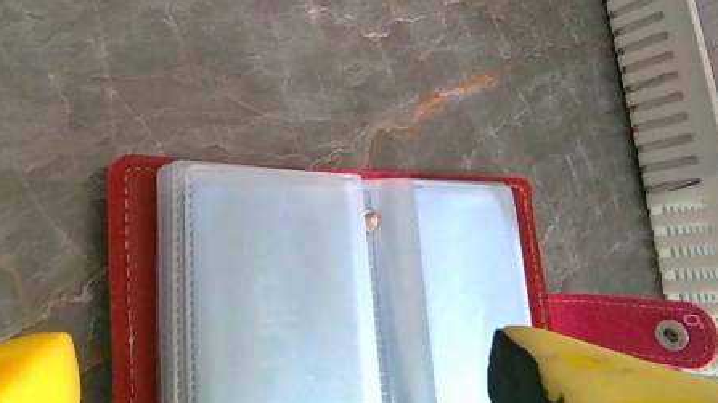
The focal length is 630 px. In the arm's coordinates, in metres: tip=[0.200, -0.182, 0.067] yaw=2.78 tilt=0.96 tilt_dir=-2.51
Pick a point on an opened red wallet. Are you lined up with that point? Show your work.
Opened red wallet: at (328, 336)
Going straight down, the gripper lands at: (136, 352)
Error right in the image ~ 0.049 m
Error up in the image ~ 0.003 m
Image right, in the arm's axes = (cos(yaw), sin(yaw)) = (cos(2.78), sin(2.78)) = (-0.935, 0.354)
Image up, in the arm's axes = (-sin(yaw), cos(yaw)) = (-0.354, -0.935)
Move = error right * image right + error up * image up = 0.049 * (-0.935, 0.354) + 0.003 * (-0.354, -0.935) = (-0.047, 0.015) m
Target = tip + move = (0.200, -0.182) + (-0.047, 0.015) = (0.153, -0.167) m
Length of the move = sqrt((-0.047)**2 + 0.015**2) = 0.049 m
Lined up (within 0.02 m)? 0.049 >= 0.02, so no
